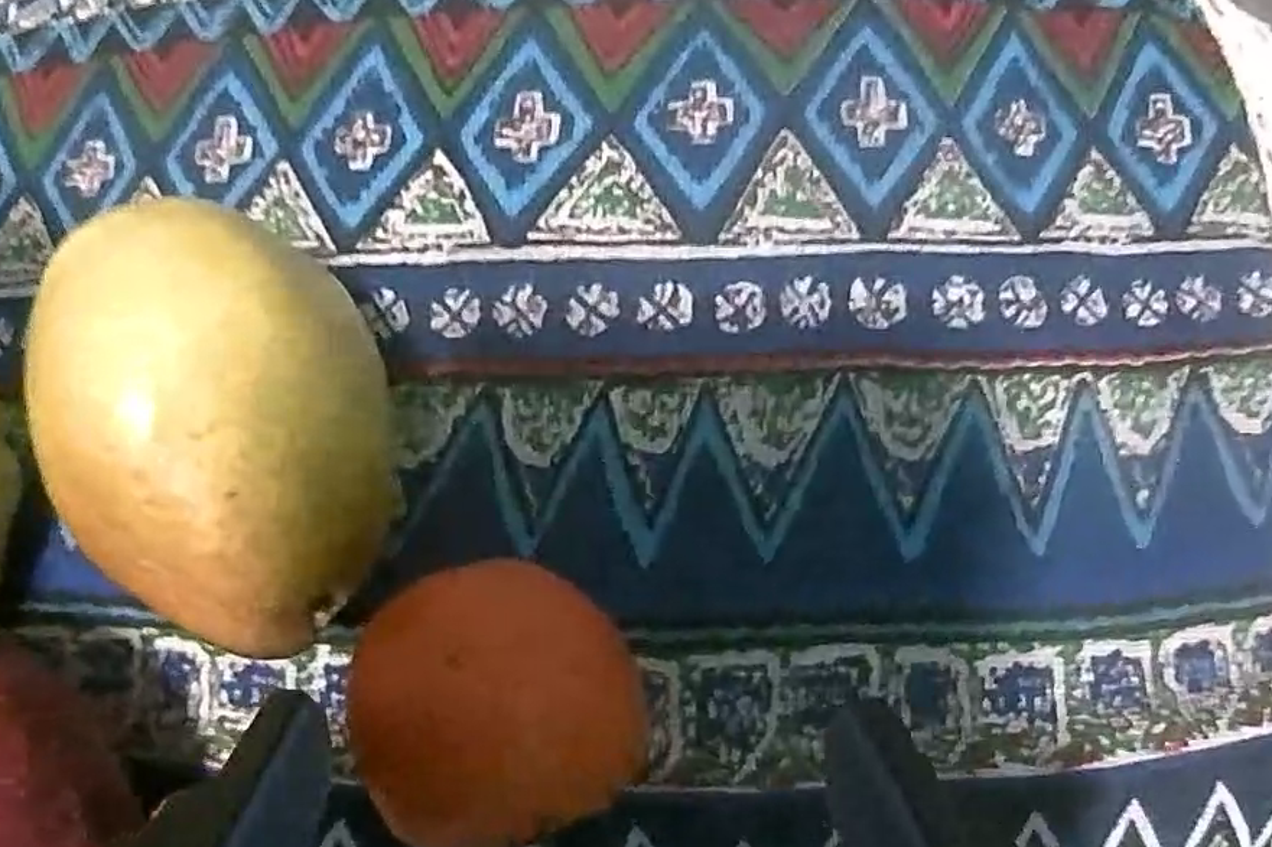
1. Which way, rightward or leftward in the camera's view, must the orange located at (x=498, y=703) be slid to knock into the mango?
leftward
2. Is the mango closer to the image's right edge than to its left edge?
no
